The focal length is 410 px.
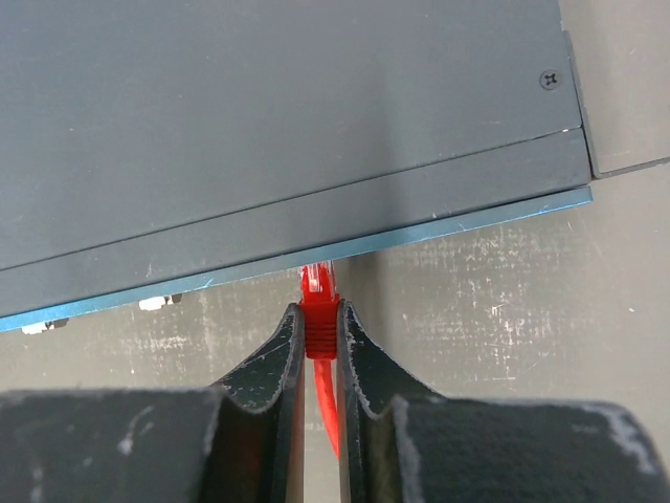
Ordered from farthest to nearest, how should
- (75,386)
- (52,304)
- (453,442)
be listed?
1. (75,386)
2. (52,304)
3. (453,442)

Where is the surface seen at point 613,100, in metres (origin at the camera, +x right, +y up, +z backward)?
(0.102, 0.057, -0.148)

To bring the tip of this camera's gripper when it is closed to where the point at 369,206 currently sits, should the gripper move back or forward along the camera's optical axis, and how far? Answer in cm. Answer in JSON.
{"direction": "back", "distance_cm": 2.9}

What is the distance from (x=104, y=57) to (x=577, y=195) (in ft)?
0.485

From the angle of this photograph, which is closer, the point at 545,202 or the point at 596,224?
the point at 545,202

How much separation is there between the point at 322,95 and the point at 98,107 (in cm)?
7.2

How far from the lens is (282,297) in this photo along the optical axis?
0.560ft

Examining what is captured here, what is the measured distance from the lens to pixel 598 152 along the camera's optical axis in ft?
0.492

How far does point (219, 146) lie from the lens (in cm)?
12.5

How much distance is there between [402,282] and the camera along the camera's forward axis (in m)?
0.164

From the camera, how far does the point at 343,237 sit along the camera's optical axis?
0.122 m

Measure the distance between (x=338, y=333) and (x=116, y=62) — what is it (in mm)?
108

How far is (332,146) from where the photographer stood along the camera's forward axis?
0.120m

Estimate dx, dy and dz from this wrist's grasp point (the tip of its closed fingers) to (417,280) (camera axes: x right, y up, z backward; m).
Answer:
(0.036, 0.010, -0.014)

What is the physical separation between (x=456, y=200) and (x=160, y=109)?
94mm

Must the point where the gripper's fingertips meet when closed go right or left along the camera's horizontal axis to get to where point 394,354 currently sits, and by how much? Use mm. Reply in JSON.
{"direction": "right", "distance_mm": 28}

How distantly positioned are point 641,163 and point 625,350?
7.0 centimetres

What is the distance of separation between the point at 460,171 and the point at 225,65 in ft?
0.250

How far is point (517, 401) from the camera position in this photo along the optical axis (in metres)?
0.034

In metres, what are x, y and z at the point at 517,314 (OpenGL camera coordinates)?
(0.071, -0.023, -0.159)

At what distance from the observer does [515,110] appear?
113 millimetres

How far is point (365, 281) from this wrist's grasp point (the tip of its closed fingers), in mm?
25

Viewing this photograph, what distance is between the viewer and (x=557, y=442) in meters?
0.032

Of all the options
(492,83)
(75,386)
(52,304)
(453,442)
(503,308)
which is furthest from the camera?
(75,386)

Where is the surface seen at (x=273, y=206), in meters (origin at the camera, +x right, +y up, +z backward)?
(-0.018, 0.014, -0.124)

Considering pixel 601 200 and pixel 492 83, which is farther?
pixel 601 200

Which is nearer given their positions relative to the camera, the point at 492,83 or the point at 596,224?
the point at 492,83
